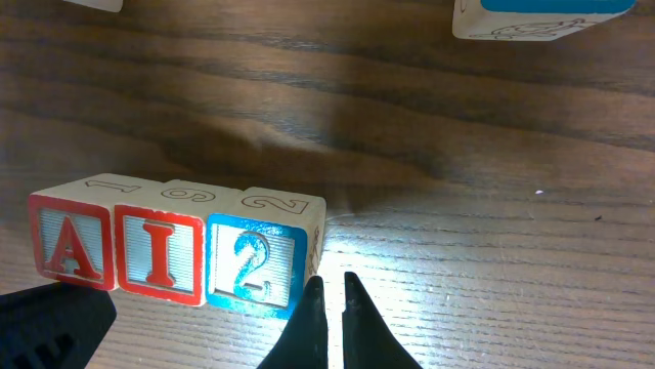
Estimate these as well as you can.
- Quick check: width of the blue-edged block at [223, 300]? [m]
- approximately 0.029 meters
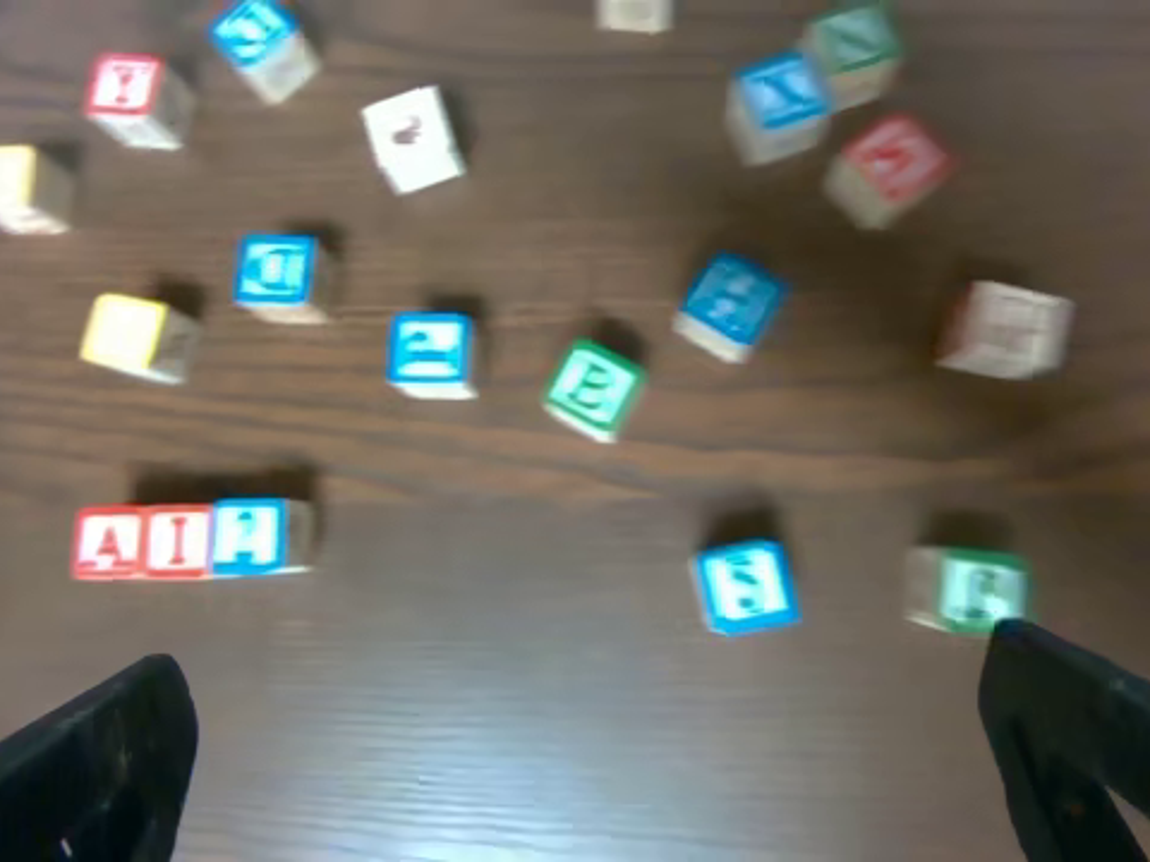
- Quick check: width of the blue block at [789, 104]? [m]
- approximately 0.032 meters
